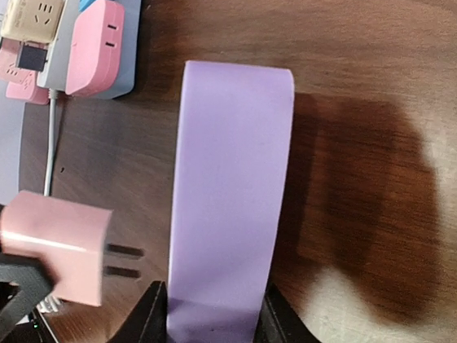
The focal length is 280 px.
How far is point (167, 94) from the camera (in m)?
0.17
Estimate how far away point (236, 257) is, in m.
0.08
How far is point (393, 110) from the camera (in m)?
0.09
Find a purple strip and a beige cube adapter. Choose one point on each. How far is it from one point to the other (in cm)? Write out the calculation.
Purple strip: at (237, 107), depth ~ 7.4 cm
Beige cube adapter: at (34, 9), depth ~ 23.1 cm
Gap in the image plane ~ 23.4 cm
Depth gap = 23.1 - 7.4 = 15.7 cm
Total distance = sqrt(gap in the image plane**2 + depth gap**2) = sqrt(23.4**2 + 15.7**2) = 28.2 cm
